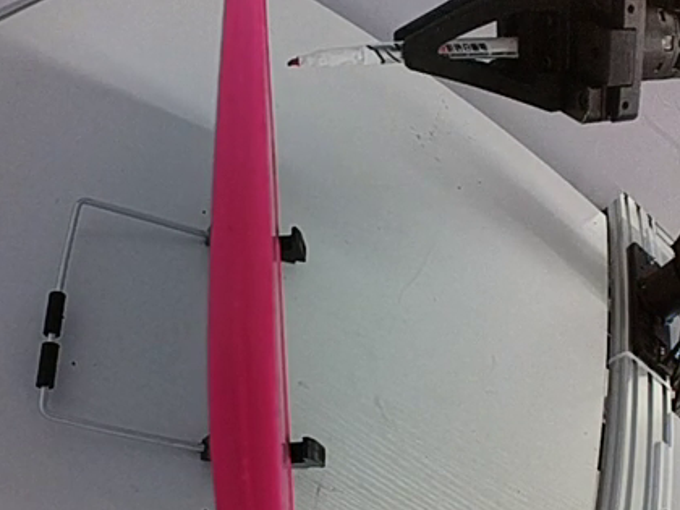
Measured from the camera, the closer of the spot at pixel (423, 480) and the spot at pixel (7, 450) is the spot at pixel (7, 450).
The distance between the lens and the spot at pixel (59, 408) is 27 centimeters.
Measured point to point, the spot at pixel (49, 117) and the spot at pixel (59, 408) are 24 centimeters apart.
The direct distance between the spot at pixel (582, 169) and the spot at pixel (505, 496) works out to 53 centimeters.
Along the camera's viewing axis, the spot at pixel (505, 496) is 39 centimeters out.
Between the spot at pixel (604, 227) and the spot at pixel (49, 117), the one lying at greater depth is the spot at pixel (604, 227).
